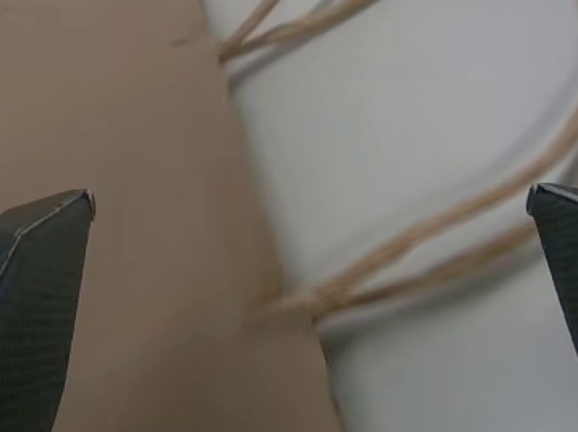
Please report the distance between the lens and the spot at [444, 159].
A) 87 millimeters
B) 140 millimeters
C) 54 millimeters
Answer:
B) 140 millimeters
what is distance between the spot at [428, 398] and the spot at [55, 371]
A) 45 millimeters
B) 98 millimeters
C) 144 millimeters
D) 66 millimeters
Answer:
D) 66 millimeters
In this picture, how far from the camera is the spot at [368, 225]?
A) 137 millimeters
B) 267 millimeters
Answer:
A) 137 millimeters
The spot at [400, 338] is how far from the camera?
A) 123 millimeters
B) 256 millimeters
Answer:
A) 123 millimeters
